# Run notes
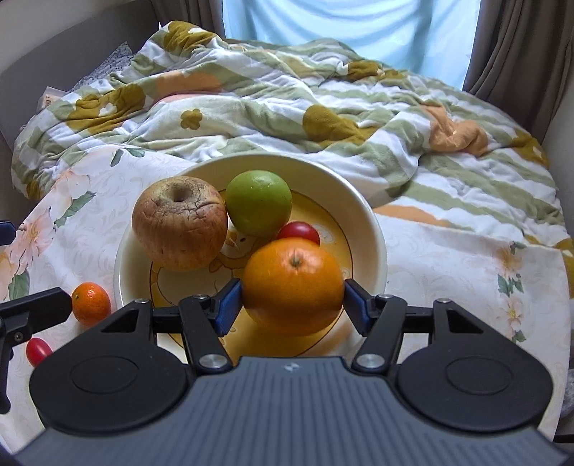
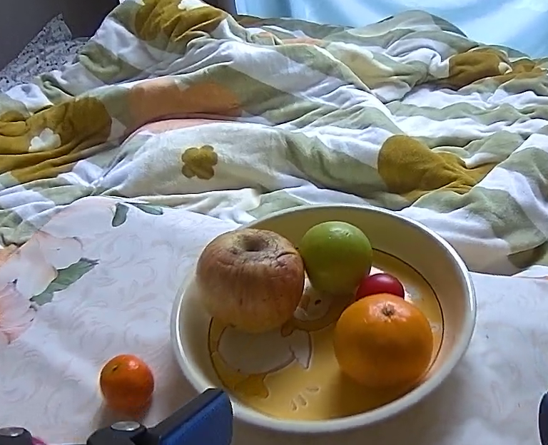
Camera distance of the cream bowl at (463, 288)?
Around 319mm.
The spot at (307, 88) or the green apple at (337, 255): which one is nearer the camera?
The green apple at (337, 255).
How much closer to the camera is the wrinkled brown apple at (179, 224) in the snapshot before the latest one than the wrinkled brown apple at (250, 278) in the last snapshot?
164mm.
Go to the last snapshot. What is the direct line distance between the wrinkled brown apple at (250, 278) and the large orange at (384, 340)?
Around 87mm.
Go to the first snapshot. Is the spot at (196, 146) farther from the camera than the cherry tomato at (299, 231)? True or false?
True.
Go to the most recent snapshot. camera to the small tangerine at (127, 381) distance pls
Around 314mm.
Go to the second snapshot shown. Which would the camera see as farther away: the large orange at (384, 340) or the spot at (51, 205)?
The spot at (51, 205).
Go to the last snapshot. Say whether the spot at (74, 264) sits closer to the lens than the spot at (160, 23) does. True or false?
True.
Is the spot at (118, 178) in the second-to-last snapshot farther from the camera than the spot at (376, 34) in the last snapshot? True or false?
False.
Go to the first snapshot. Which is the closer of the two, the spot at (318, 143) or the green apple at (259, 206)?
The green apple at (259, 206).
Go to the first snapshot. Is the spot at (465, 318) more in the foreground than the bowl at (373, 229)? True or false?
True.
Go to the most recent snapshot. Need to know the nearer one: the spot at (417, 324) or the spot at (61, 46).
The spot at (417, 324).
